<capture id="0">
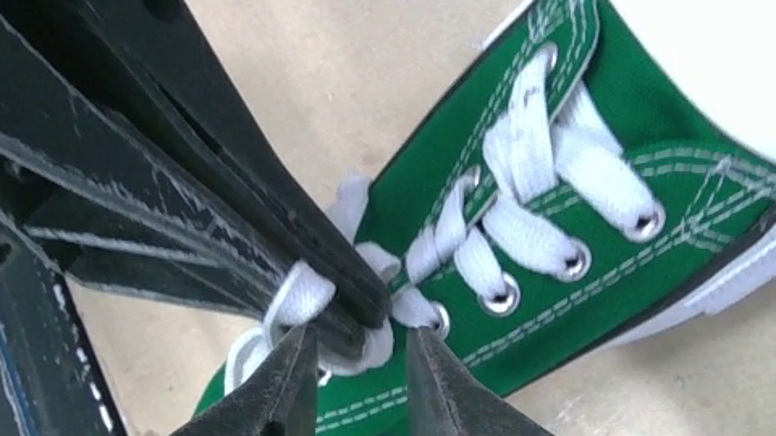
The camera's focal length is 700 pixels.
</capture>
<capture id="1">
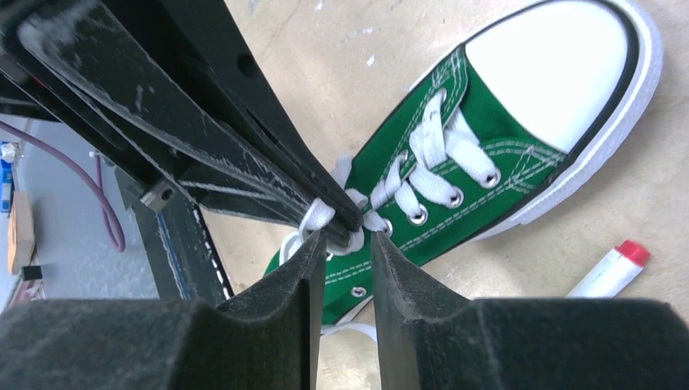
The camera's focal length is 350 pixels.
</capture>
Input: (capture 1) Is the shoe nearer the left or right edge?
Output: right
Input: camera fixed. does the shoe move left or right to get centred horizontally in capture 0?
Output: left
